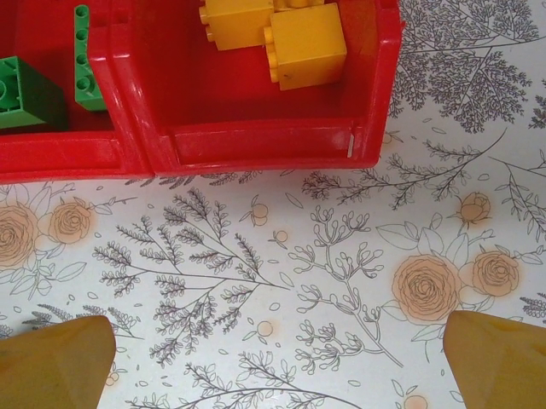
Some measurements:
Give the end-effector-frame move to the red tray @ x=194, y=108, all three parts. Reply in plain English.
Travel 0.052 m to the left, 0.037 m up and 0.148 m forward.
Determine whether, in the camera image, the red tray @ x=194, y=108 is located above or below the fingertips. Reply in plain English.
The red tray @ x=194, y=108 appears above the fingertips in the camera image.
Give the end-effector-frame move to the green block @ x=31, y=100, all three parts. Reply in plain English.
Travel 0.134 m to the left, 0.047 m up and 0.119 m forward.
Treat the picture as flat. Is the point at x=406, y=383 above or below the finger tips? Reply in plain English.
The point at x=406, y=383 appears below the finger tips in the picture.
